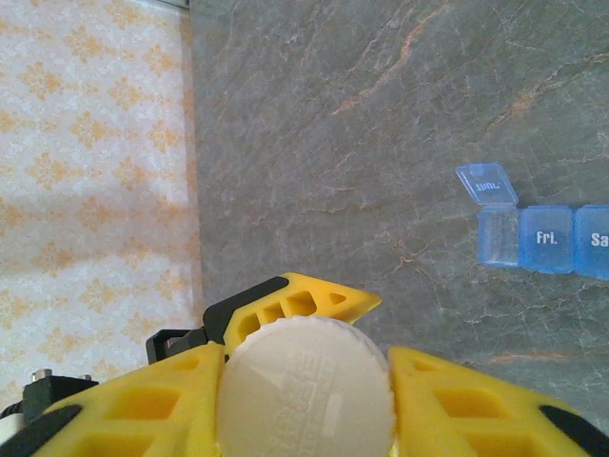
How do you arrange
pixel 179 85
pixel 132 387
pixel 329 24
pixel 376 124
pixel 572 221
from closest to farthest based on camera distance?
pixel 132 387
pixel 572 221
pixel 376 124
pixel 329 24
pixel 179 85

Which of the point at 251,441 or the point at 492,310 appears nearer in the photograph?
the point at 251,441

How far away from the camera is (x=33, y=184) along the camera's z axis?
583 mm

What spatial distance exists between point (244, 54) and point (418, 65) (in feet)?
0.97

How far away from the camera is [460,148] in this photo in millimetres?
283

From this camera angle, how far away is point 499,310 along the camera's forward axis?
26.8 cm

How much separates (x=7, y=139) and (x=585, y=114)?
2.343 ft

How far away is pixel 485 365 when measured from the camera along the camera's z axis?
27.8cm

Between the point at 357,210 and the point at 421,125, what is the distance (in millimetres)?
103

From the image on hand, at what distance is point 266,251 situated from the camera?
50.4 cm

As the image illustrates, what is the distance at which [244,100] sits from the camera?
0.53 meters

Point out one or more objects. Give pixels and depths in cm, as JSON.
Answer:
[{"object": "containers", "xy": [547, 238], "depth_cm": 22.0}, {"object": "ribbed white cap", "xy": [304, 390], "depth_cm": 8.0}]

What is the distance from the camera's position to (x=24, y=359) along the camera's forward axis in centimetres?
58.0

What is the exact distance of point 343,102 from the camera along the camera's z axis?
37.5 centimetres

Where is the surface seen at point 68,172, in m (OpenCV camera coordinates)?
(-0.398, -0.087, 0.612)

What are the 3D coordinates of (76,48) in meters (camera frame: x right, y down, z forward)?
(-0.386, -0.295, 0.613)

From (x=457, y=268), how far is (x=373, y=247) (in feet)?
0.28

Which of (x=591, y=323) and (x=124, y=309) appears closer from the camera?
(x=591, y=323)
